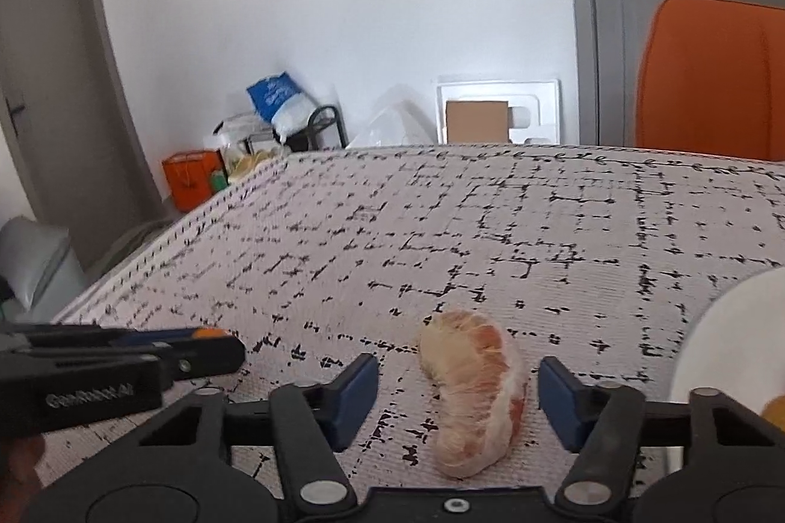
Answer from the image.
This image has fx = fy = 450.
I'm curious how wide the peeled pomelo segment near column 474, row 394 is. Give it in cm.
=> About 3.8 centimetres.
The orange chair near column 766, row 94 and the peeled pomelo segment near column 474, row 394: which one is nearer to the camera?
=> The peeled pomelo segment.
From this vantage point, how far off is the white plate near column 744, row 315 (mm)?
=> About 162 millimetres.
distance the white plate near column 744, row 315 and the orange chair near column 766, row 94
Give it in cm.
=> About 57.5 centimetres.
